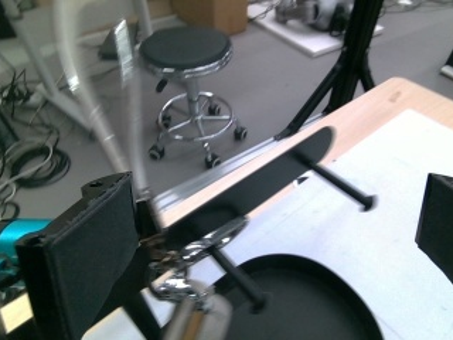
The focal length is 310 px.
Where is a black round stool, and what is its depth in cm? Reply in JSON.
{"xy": [184, 53], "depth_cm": 100.8}
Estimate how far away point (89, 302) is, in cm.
6.6
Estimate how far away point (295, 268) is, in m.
0.302
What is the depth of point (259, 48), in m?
2.003
